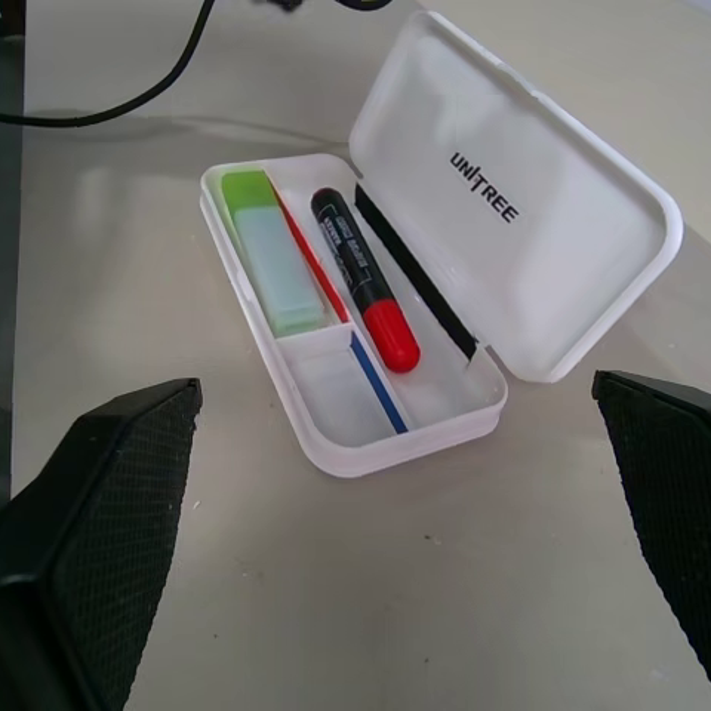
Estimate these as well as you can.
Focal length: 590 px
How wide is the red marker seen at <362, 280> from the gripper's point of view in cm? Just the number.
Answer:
1.8
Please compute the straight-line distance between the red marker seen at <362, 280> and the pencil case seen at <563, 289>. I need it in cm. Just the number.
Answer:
9.3
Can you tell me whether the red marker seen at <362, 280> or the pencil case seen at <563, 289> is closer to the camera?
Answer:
pencil case
